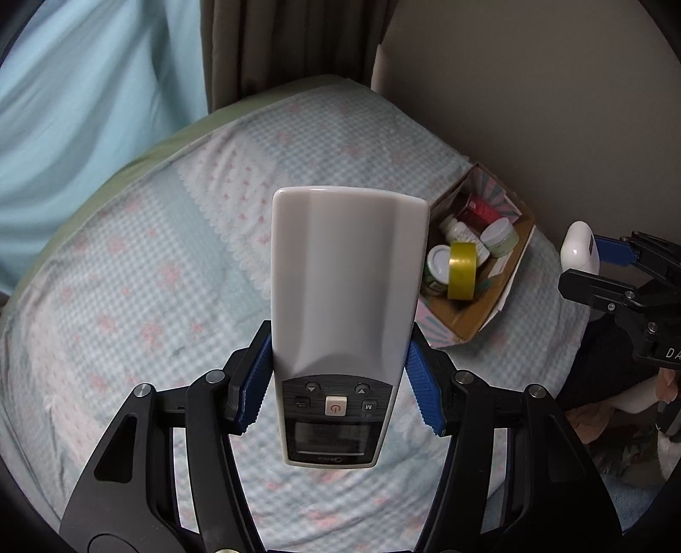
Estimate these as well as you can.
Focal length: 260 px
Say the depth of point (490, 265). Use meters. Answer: 0.432m.
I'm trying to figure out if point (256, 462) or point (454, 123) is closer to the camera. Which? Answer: Point (256, 462).
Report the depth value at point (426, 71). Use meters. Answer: 0.649m.
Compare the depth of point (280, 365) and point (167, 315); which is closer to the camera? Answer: Point (280, 365).
